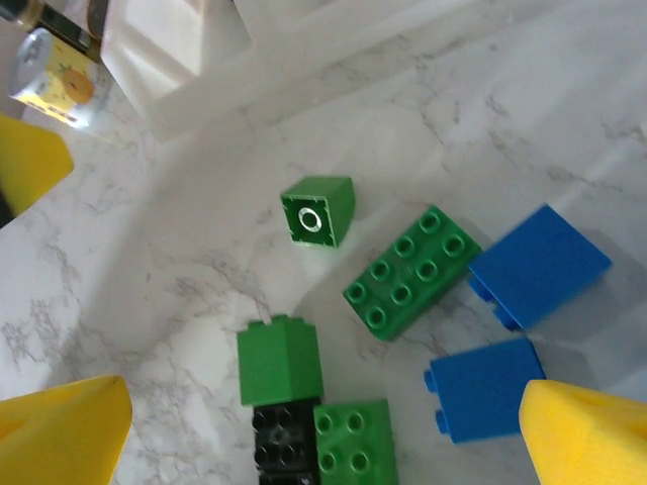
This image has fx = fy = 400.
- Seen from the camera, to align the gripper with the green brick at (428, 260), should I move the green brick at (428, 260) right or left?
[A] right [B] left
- B
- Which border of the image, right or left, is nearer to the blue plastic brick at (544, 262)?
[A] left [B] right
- B
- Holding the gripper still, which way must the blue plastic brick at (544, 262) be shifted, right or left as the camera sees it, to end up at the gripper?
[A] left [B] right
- A
